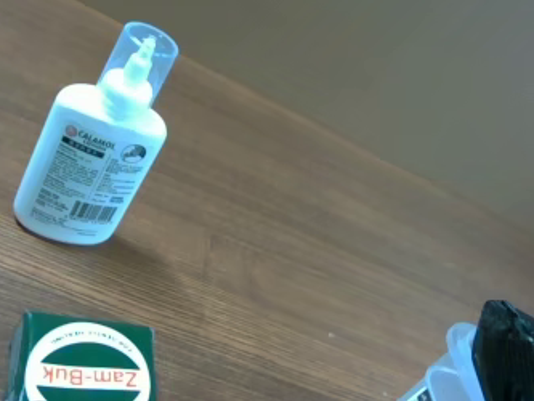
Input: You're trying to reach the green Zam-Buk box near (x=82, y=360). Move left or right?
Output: left
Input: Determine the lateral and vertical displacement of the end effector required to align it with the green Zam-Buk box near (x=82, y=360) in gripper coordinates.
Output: left: 6.6 centimetres, down: 12.0 centimetres
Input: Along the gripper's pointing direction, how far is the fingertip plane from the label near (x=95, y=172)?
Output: 17.7 centimetres
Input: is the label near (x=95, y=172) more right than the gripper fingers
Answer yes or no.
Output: no
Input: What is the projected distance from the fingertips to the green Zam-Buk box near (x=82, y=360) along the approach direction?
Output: 9.7 centimetres
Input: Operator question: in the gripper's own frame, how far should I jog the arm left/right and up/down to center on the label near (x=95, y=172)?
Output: left: 7.2 centimetres, down: 6.8 centimetres
